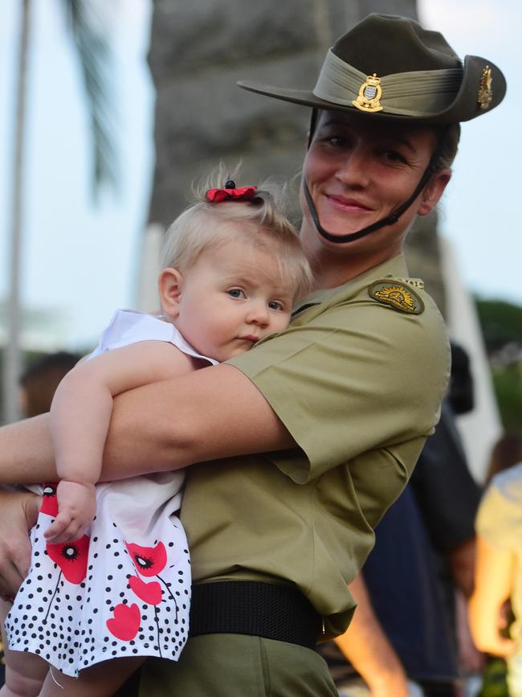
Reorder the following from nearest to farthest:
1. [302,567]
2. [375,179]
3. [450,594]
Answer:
[302,567]
[375,179]
[450,594]

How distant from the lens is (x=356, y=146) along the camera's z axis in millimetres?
2666

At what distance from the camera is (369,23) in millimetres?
2689

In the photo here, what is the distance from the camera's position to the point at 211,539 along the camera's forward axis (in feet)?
7.50

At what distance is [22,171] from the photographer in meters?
11.1

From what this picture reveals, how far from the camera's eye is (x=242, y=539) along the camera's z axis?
2.28m

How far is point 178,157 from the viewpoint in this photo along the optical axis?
7.25 metres

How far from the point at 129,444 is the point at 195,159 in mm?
5116

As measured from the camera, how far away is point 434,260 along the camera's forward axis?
288 inches

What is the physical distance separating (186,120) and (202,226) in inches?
193

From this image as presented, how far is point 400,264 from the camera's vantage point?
2734 mm

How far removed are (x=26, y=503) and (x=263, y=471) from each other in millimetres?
446

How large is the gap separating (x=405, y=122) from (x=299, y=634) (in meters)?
1.09

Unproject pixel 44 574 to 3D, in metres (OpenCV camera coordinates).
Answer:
(-0.39, 0.40, 2.22)

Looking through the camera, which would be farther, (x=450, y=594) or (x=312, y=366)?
(x=450, y=594)

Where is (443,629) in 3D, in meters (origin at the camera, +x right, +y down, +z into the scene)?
(0.64, 0.98, 4.36)

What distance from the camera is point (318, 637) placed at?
2453mm

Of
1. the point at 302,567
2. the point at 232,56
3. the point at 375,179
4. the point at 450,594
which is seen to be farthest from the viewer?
the point at 232,56

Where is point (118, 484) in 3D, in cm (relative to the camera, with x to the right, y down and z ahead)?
(-26, 25, 229)

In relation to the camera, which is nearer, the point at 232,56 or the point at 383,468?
the point at 383,468

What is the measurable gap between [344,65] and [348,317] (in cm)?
63

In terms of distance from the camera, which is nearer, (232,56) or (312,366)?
(312,366)

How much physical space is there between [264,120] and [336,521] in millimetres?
4889
